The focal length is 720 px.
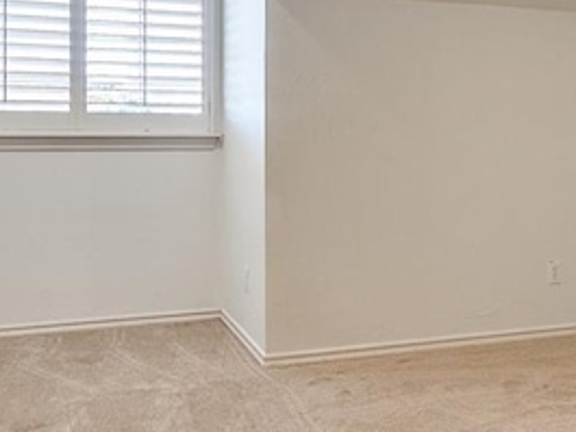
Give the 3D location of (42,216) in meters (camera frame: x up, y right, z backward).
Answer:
(0.02, -1.35, -4.08)

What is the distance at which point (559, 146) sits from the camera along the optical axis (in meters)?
3.98

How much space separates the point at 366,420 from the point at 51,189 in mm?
2195

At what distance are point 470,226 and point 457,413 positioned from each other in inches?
47.1

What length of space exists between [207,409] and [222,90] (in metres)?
1.93

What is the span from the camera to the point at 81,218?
4140mm

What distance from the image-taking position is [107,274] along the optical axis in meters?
4.23

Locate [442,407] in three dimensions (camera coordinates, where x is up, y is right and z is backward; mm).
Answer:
(-753, 630, -3022)

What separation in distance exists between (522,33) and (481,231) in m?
1.13

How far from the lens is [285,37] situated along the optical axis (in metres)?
3.43

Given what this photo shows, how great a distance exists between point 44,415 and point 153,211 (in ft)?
4.90

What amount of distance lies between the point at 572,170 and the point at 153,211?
7.96 feet

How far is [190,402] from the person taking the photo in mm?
3114

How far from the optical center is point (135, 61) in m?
4.12

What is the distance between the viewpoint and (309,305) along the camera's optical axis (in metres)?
3.61

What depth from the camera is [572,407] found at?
9.85 feet

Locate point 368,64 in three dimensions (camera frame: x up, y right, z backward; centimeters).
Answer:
(78, 41, -358)

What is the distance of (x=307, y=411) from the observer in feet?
9.86
